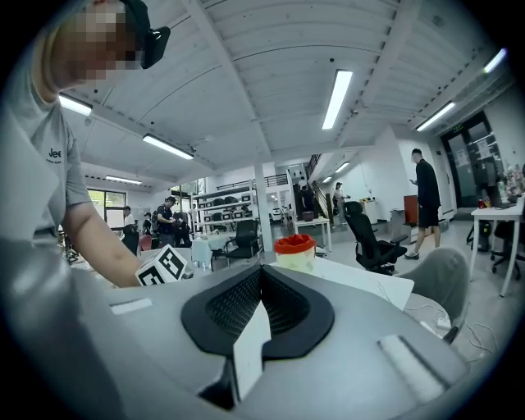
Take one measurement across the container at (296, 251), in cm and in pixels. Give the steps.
Actual size ≈ 16.4 cm
Edges: (276, 254), (314, 254)
Size in the image = 314 - 276 = 38 px
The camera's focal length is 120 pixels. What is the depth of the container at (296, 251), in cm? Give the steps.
Depth = focal length × actual size / size in the image = 120 × 16.4 / 38 = 51.8 cm
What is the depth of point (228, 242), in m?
2.214
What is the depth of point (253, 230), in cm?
237.8
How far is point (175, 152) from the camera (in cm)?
213.2
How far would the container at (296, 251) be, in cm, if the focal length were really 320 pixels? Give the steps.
Depth = focal length × actual size / size in the image = 320 × 16.4 / 38 = 138.1 cm
